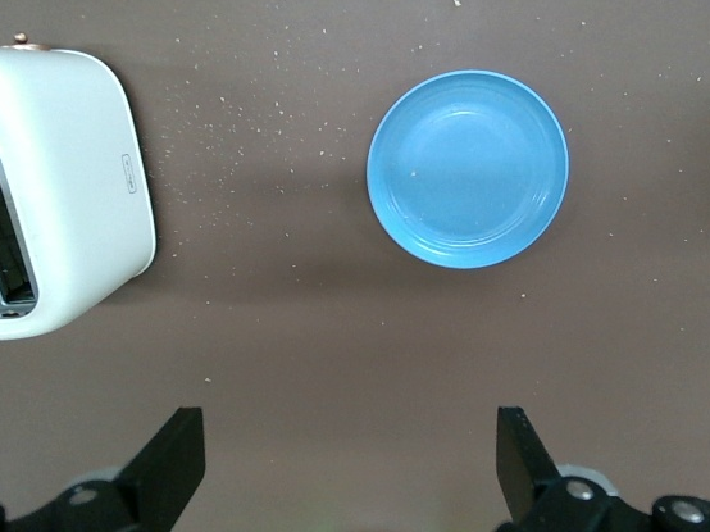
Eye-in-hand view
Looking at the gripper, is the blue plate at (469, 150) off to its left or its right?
Right.
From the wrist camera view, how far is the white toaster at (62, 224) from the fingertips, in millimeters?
323 millimeters.
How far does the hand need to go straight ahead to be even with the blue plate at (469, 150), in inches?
13.6 inches.
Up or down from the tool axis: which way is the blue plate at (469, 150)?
Up.
